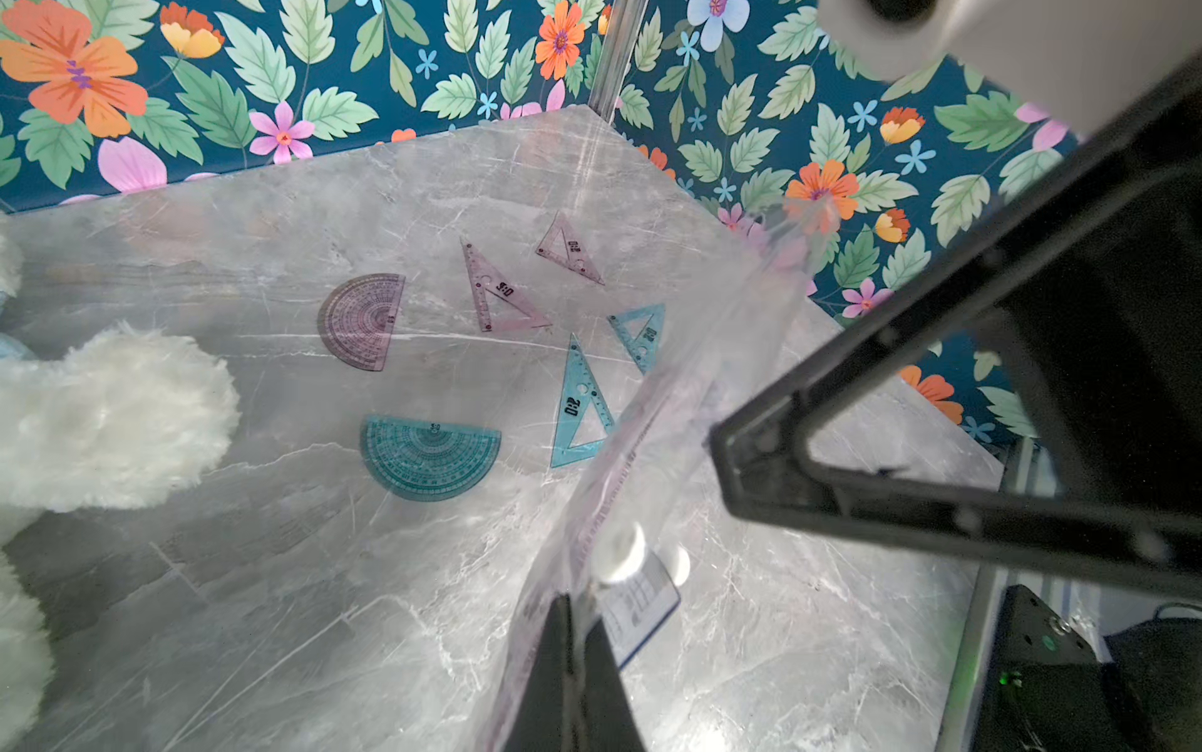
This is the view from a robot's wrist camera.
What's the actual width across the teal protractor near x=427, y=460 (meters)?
The teal protractor near x=427, y=460: about 0.054 meters.
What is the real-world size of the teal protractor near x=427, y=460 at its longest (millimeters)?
I'd say 89 millimeters.
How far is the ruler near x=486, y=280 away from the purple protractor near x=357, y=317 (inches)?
My estimate is 4.7 inches.
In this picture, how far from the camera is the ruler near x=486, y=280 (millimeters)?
Around 414 millimeters.
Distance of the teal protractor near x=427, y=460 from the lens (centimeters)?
Estimated at 30.4 centimeters.
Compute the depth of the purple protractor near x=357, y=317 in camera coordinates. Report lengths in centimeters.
Roughly 35.1 centimeters from the viewpoint.
